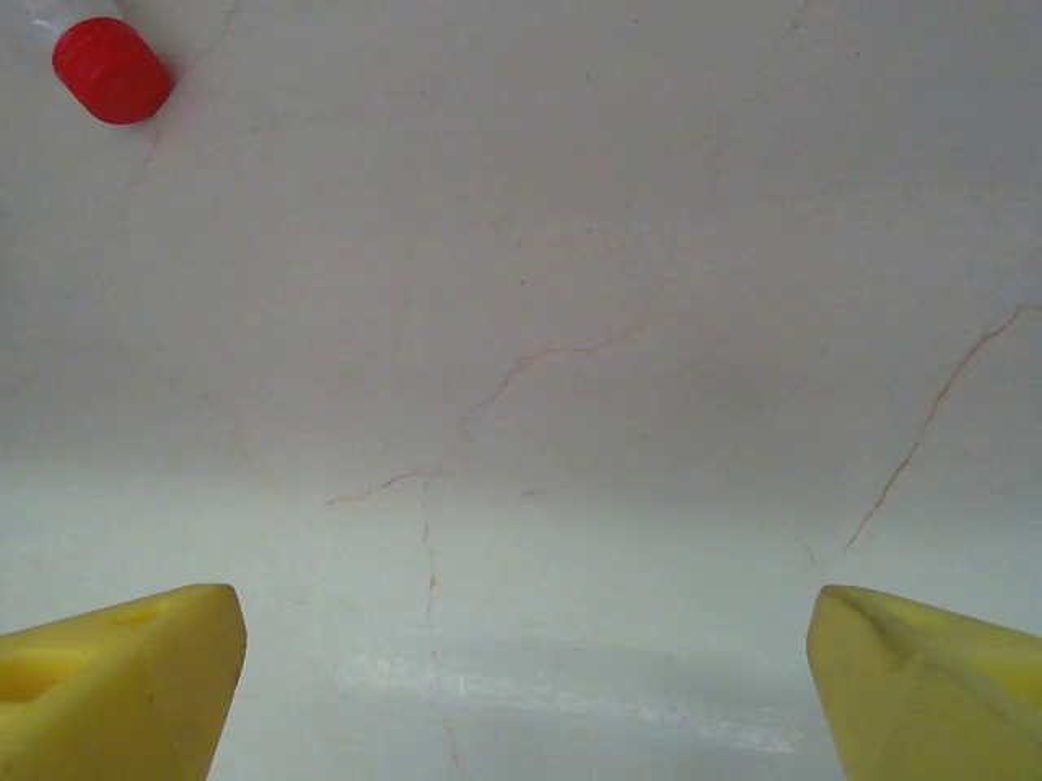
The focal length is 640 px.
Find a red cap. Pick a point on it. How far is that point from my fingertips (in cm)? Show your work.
Where the fingertips would meet: pixel (527, 619), depth ≈ 9.4 cm
Red cap: pixel (103, 61), depth ≈ 20.6 cm
Ahead = object depth - fingertip depth = 20.6 - 9.4 = 11.2 cm
Right of the fingertips ≈ -13.6 cm
Down from the fingertips ≈ -14.1 cm
Distance = √(ahead² + right² + down²) = √(11.2² + (-13.6)² + (-14.1)²) = 22.6 cm
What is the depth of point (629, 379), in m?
0.184
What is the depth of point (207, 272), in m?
0.227
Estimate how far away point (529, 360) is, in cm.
19.3
